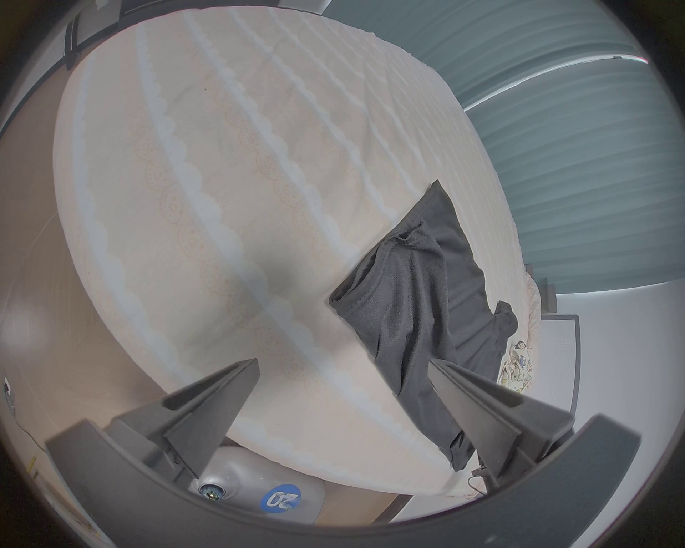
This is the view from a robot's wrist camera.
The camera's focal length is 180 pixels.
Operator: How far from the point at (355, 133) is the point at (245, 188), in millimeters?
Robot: 151
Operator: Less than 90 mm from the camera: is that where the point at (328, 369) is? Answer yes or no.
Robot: no
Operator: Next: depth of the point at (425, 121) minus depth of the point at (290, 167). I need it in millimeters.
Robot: 176
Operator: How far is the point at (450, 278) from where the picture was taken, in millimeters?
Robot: 255
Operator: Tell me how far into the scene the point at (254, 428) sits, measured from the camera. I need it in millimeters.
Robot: 105
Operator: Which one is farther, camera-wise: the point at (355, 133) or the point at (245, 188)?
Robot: point at (355, 133)
